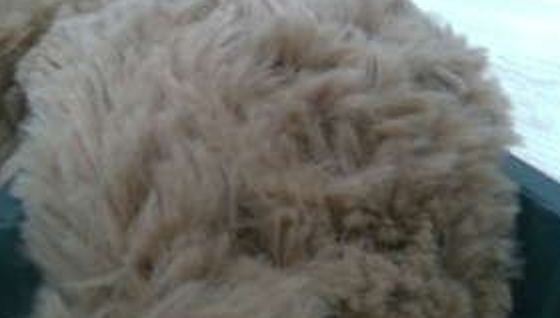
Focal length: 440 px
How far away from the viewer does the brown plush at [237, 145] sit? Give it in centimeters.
6.4 centimeters
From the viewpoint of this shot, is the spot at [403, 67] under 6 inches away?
yes
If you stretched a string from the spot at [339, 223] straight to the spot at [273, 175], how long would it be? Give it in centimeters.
1.2 centimeters
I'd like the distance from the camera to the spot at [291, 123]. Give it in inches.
2.6 inches
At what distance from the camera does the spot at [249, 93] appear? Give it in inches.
2.6 inches
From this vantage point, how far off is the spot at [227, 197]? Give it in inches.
2.4 inches
